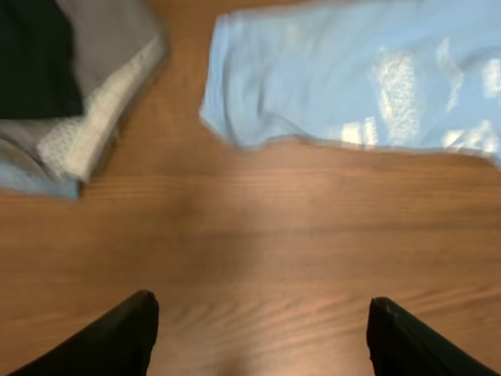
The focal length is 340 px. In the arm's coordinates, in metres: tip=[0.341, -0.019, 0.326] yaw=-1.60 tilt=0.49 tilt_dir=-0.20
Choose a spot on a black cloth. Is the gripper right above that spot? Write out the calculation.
Black cloth: at (0, 40)
Going straight down, the gripper lands at: (240, 221)
Offset right in the image ~ -0.217 m
Offset up in the image ~ 0.168 m
Image right, in the arm's axes = (cos(yaw), sin(yaw)) = (cos(-1.60), sin(-1.60)) = (-0.029, -1.000)
Image up, in the arm's axes = (-sin(yaw), cos(yaw)) = (1.000, -0.029)
Move = offset right * image right + offset up * image up = -0.217 * (-0.029, -1.000) + 0.168 * (1.000, -0.029) = (0.174, 0.212) m
Target = tip + move = (0.341, -0.019) + (0.174, 0.212) = (0.515, 0.193) m
Distance to move = sqrt(0.174**2 + 0.212**2) = 0.274 m
Lined up (within 0.02 m)? 0.274 >= 0.02, so no
